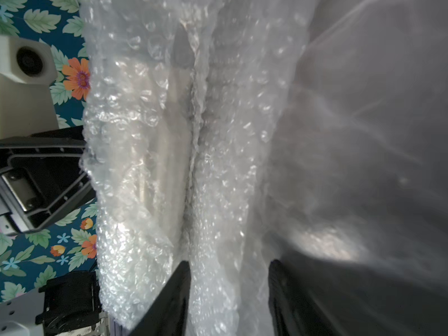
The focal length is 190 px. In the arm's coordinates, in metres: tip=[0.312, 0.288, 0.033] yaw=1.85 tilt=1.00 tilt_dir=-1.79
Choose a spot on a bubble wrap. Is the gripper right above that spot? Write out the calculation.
Bubble wrap: pixel (158, 81)
Spot straight below the gripper: (250, 259)
Error right in the image: about -0.018 m
Error up in the image: about 0.087 m
Image right, in the arm's axes = (cos(yaw), sin(yaw)) = (cos(1.85), sin(1.85)) = (-0.276, 0.961)
Image up, in the arm's axes = (-sin(yaw), cos(yaw)) = (-0.961, -0.276)
Move = error right * image right + error up * image up = -0.018 * (-0.276, 0.961) + 0.087 * (-0.961, -0.276) = (-0.079, -0.041) m
Target = tip + move = (0.312, 0.288) + (-0.079, -0.041) = (0.233, 0.247) m
Distance to move = sqrt((-0.079)^2 + (-0.041)^2) = 0.089 m
Lined up (within 0.02 m)? 0.089 >= 0.02, so no
